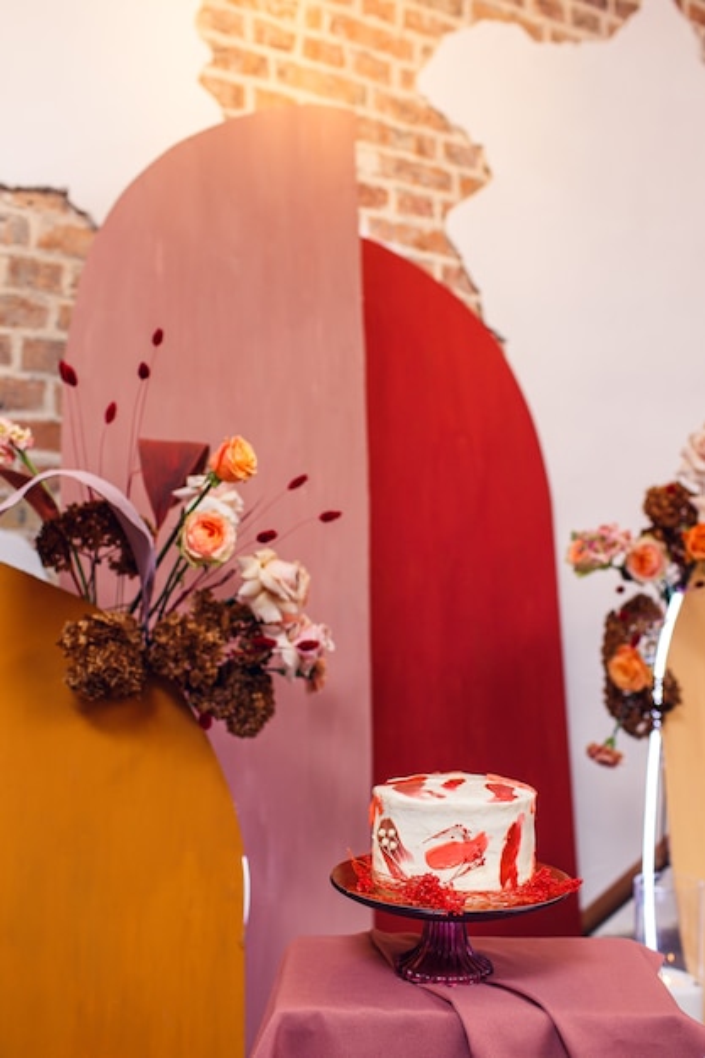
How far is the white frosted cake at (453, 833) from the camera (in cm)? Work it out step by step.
Opposite edges: (371, 833), (535, 833)
True span ≈ 18.9 cm
Apparent span = 535 - 371 = 164 px
Focal length ≈ 1090 px
Distance = focal length * true span / apparent span = 1090 * 18.9 / 164 = 125.6 cm
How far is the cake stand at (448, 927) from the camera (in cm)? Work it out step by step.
Opposite edges: (330, 880), (572, 894)
True span ≈ 27.9 cm
Apparent span = sqrt((572 - 330)^2 + (894 - 880)^2) = 242 px
Distance = focal length * true span / apparent span = 1090 * 27.9 / 242 = 125.7 cm
